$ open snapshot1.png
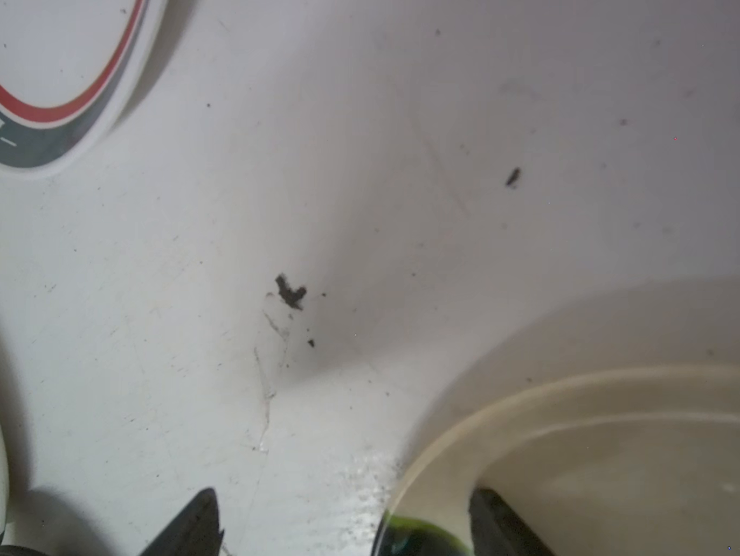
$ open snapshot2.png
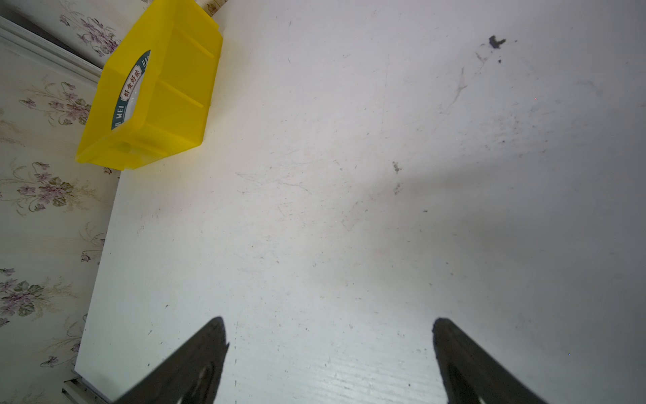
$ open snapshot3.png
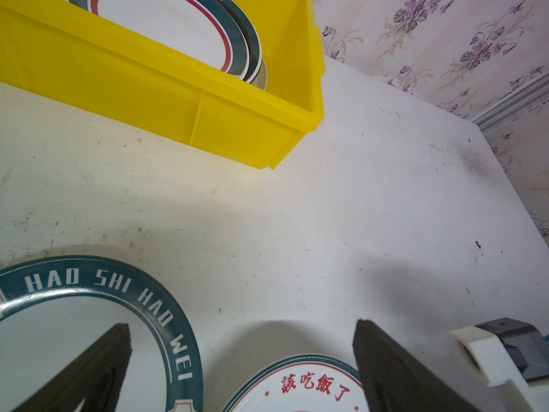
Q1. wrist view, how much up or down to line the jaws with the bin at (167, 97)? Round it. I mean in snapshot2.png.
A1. A correction of 6 cm up.

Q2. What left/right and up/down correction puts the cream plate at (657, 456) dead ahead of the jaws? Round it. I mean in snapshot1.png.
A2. Adjust 7 cm to the right and 2 cm up.

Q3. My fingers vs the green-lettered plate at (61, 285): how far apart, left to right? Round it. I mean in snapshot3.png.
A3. Roughly 13 cm to the left.

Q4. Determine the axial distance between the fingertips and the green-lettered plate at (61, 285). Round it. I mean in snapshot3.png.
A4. 6 cm in the pointing direction.

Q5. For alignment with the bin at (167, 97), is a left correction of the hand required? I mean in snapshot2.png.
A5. Yes.

